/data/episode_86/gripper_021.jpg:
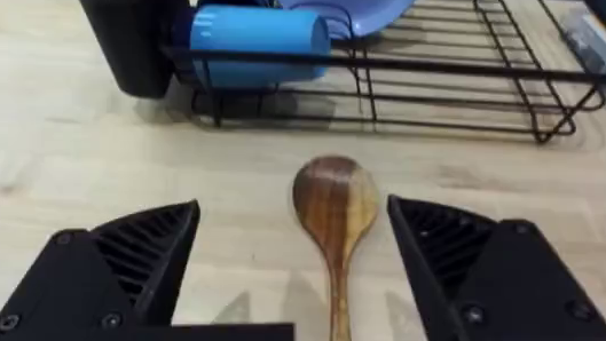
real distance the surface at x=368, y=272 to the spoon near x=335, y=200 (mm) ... 62
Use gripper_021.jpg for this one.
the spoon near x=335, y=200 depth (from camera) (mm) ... 341
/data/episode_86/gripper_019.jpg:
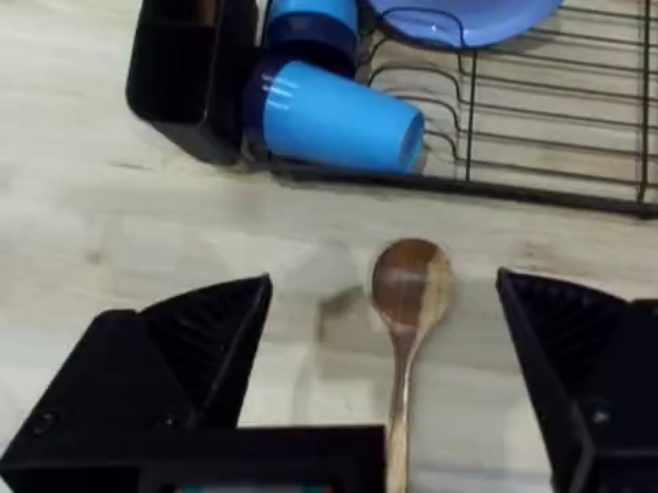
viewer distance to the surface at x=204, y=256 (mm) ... 452
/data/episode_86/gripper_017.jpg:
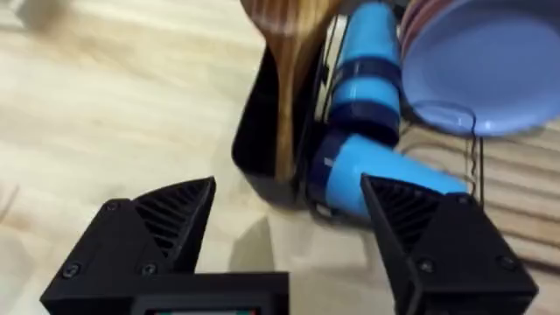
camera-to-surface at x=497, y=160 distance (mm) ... 384
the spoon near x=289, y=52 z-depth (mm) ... 240
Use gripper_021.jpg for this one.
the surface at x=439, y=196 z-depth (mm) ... 369
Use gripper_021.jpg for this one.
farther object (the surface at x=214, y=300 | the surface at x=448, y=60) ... surface at x=448, y=60
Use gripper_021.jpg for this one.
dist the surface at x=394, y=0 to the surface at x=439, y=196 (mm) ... 237
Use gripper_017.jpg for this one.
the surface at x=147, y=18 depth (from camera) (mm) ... 490
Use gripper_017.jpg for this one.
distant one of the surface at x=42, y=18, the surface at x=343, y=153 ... surface at x=42, y=18
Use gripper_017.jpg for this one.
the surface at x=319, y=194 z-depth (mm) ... 298
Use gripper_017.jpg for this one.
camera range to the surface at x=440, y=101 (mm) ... 365
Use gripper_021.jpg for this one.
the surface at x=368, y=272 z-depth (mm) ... 318
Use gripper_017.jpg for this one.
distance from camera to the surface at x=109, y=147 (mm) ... 398
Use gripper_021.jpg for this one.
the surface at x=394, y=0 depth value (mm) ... 471
